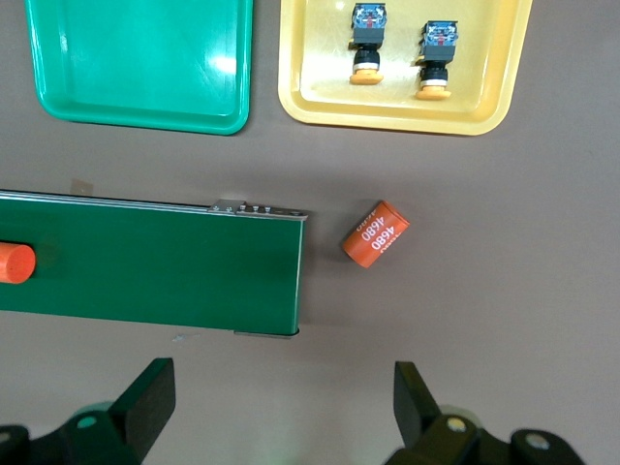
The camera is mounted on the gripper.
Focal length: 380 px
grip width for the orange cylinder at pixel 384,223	4.6 cm.
